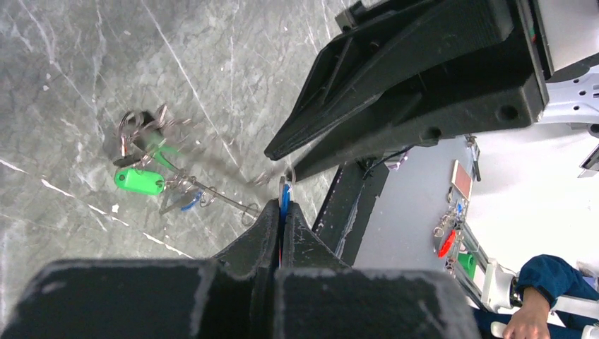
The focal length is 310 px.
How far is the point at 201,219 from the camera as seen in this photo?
0.360 m

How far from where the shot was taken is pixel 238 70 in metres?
0.397

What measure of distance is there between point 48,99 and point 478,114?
0.330 meters

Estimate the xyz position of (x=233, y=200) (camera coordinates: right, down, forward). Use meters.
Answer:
(-0.083, 0.037, 0.389)

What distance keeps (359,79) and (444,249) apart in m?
0.804

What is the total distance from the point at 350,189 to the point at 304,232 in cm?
45.3

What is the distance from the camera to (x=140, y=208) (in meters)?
0.314

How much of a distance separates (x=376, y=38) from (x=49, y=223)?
303mm

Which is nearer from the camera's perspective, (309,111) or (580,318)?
(309,111)

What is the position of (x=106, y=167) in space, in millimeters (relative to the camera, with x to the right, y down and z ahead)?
(-187, -4, 294)

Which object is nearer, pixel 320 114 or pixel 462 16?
pixel 462 16

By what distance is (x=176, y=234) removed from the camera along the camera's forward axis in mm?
340

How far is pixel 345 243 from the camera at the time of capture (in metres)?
0.530

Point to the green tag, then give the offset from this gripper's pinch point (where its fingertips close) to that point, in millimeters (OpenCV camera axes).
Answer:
(139,181), offset (-156, -8, 160)

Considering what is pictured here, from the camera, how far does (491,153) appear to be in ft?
3.410

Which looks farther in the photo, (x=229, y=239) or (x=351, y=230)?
(x=351, y=230)

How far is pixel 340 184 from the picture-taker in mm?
529

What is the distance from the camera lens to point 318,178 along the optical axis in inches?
19.43
